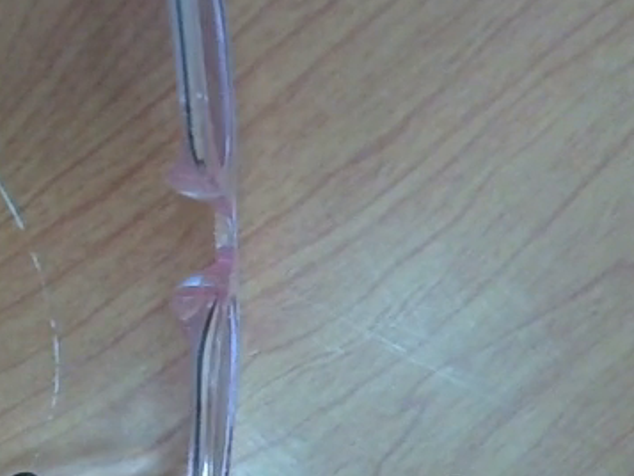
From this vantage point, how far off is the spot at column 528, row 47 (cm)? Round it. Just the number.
16
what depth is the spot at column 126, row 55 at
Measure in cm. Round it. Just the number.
15
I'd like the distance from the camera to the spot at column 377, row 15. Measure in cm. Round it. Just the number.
16
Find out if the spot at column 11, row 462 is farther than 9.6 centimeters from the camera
Yes
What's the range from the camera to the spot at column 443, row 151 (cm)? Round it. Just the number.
16
